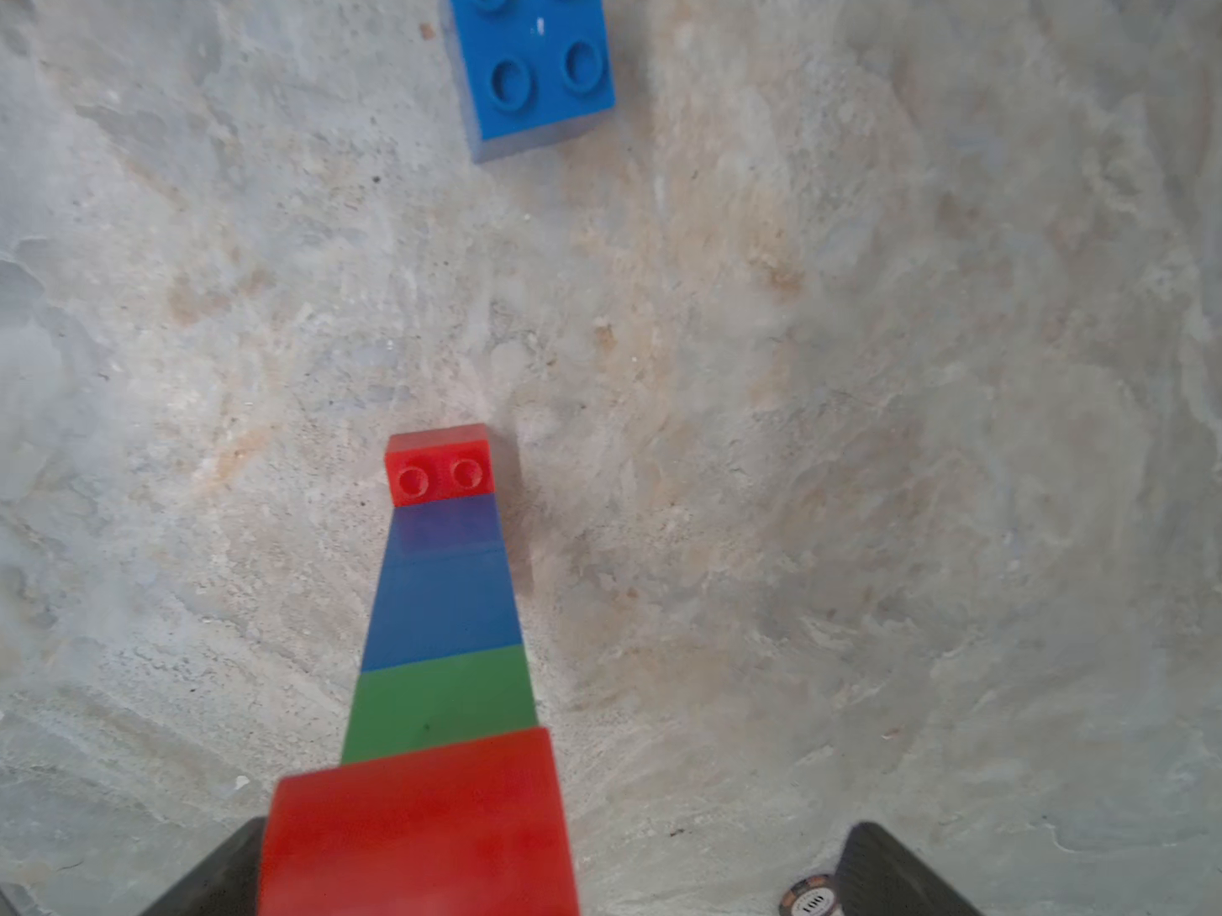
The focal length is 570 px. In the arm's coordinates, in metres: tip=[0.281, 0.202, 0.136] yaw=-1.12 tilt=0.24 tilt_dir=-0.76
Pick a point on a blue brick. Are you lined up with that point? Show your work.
Blue brick: pixel (525, 39)
Going straight down, the gripper lands at: (493, 531)
Gap right in the picture ≈ 0.007 m
Gap up in the picture ≈ 0.125 m
Picture right, in the arm's axes = (cos(yaw), sin(yaw)) = (cos(-1.12), sin(-1.12)) = (0.436, -0.900)
Picture up, in the arm's axes = (-sin(yaw), cos(yaw)) = (0.900, 0.436)
Move = gap right × picture right + gap up × picture up = 0.007 × (0.436, -0.900) + 0.125 × (0.900, 0.436) = (0.116, 0.048) m
Target = tip + move = (0.281, 0.202) + (0.116, 0.048) = (0.397, 0.250) m
Distance to move = √(0.116² + 0.048²) = 0.126 m
Lined up (within 0.02 m)? 0.126 ≥ 0.02, so no
